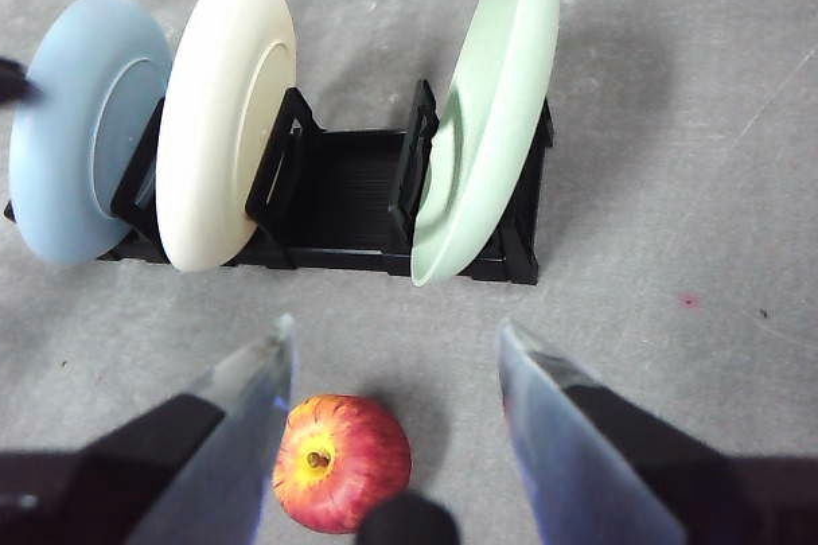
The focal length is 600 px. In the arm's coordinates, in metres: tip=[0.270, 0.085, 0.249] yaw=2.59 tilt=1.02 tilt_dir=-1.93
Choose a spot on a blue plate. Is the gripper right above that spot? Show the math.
Blue plate: pixel (101, 63)
Where the gripper would land: (528, 520)
Error right in the image ≈ -0.215 m
Error up in the image ≈ 0.240 m
Image right, in the arm's axes = (cos(yaw), sin(yaw)) = (cos(2.59), sin(2.59)) = (-0.852, 0.524)
Image up, in the arm's axes = (-sin(yaw), cos(yaw)) = (-0.524, -0.852)
Move = error right · image right + error up · image up = -0.215 · (-0.852, 0.524) + 0.240 · (-0.524, -0.852) = (0.057, -0.317) m
Target = tip + move = (0.270, 0.085) + (0.057, -0.317) = (0.327, -0.232) m
Distance to move = √(0.057² + (-0.317)²) = 0.322 m
Lined up (within 0.02 m)? 0.322 ≥ 0.02, so no
